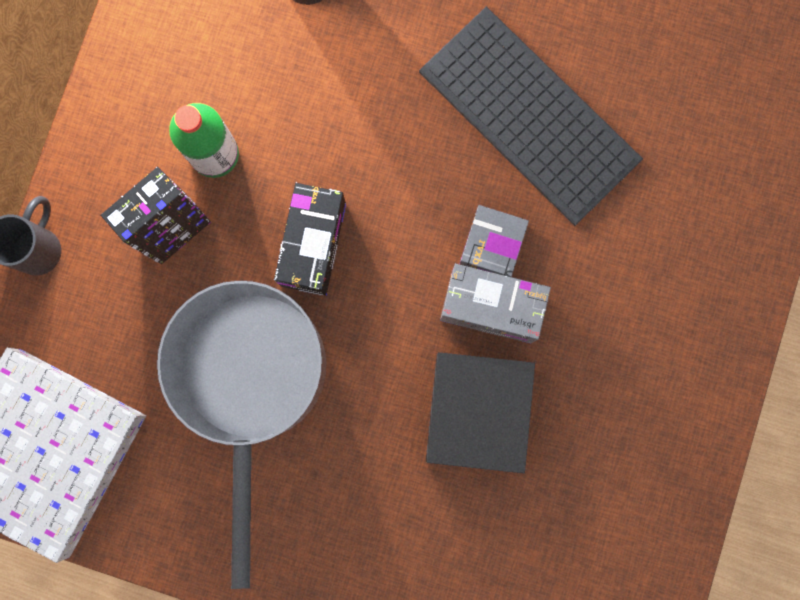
Please verify whether the lens is less than 9 feet from point column 57, row 505.
=> Yep.
What depth would a depth sensor at the camera report for the box seen at column 55, row 452? Answer in a sentence.
=> In camera coordinates, the box seen at column 55, row 452 has a depth of 4 feet.
Camera-to-pot seen at column 241, row 380 range? Answer in a sentence.
=> The range from the camera to the pot seen at column 241, row 380 is 4 feet.
So how far away from us is the bottle seen at column 204, row 140 in this picture? Answer in a sentence.
=> The camera is separated from the bottle seen at column 204, row 140 by 4 feet.
